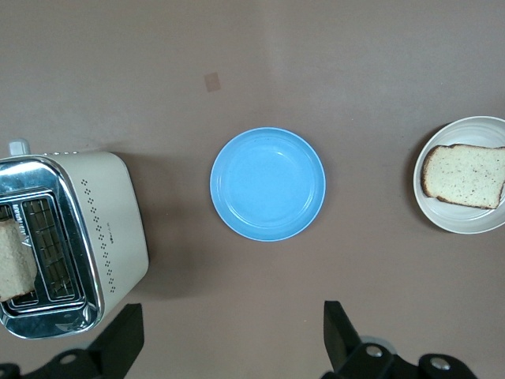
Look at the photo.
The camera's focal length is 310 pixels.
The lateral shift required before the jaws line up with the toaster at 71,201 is 9 in left.
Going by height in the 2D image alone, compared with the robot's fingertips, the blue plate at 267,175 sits higher.
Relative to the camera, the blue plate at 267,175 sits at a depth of 21 in.
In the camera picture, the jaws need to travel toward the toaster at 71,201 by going up.
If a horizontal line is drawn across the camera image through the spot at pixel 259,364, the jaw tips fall above it.
